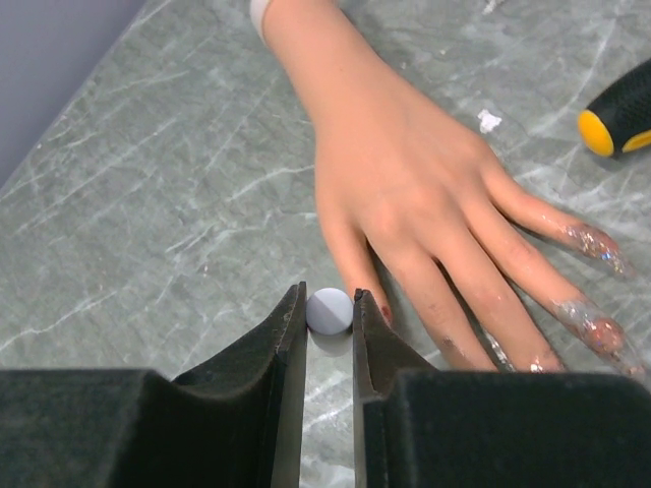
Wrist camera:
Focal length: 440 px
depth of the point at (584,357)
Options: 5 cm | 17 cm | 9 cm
17 cm
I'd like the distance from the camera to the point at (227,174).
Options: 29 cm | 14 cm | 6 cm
29 cm
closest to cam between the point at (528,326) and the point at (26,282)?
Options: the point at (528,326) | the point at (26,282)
the point at (528,326)
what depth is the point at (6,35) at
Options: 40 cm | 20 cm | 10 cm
40 cm
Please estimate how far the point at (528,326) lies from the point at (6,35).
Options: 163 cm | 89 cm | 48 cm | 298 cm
48 cm
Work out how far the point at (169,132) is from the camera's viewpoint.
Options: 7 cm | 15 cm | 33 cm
33 cm
